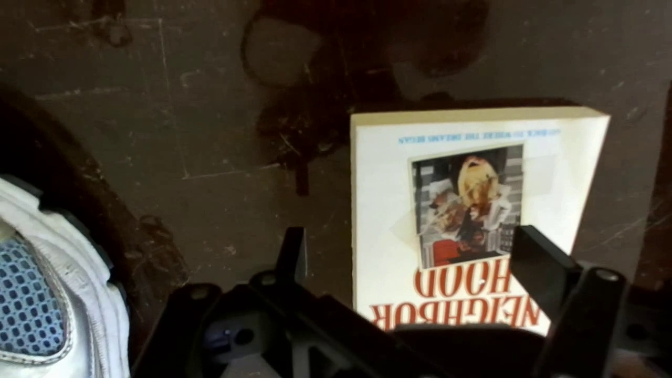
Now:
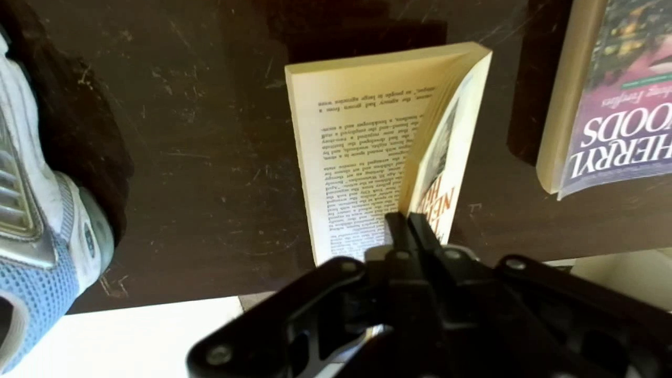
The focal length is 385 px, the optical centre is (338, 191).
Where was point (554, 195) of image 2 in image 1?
out of view
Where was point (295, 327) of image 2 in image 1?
on the gripper
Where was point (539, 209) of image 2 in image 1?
out of view
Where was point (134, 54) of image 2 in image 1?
[235, 266]
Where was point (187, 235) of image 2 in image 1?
out of view
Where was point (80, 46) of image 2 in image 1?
[181, 262]
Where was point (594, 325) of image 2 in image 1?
on the gripper
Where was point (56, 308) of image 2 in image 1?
out of view
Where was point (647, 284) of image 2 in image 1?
out of view
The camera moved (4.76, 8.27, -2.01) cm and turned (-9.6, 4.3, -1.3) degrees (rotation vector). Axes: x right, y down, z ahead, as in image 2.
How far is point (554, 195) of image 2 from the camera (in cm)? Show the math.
Same point in image 1: out of view, so can't triangulate
Estimated depth ≈ 31.3 cm
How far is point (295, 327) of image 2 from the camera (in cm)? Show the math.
Same point in image 1: it moves with the camera, so can't triangulate
Estimated depth ≈ 9.5 cm
